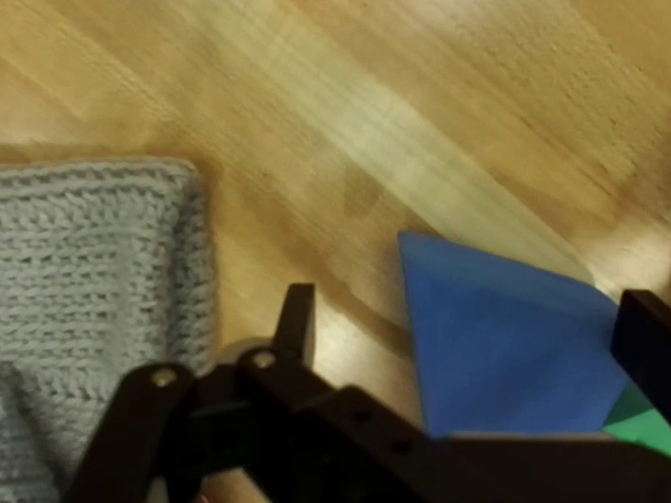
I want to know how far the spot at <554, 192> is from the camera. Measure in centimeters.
I'd say 17.7 cm.
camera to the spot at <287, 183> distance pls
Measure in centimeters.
Approximately 19.2 cm.
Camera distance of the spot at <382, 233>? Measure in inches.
7.5 in, roughly.
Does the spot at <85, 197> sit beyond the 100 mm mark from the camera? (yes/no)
yes
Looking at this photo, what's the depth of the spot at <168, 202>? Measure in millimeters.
Looks like 172 mm.
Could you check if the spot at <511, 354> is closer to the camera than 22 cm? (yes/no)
yes
